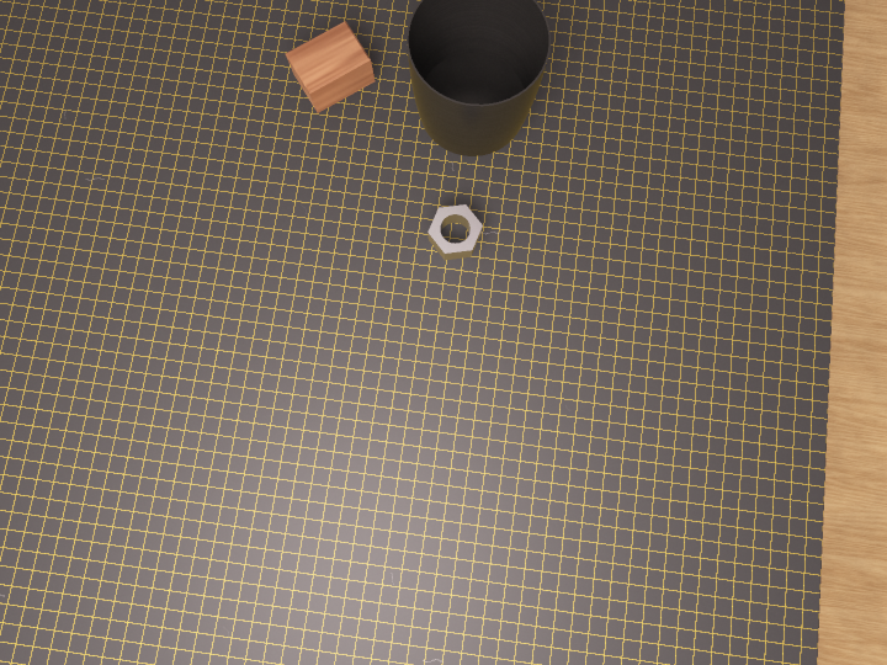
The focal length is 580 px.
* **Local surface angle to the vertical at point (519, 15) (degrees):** 1°
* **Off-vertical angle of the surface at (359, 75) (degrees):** 0°
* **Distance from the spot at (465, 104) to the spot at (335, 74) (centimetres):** 10.9 cm
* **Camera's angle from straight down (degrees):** 9°
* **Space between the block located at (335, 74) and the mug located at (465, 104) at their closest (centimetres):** 3.1 cm
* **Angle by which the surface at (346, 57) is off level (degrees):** 0°
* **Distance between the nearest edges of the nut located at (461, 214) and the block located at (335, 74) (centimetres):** 11.1 cm
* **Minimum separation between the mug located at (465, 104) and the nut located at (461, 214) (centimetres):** 4.0 cm
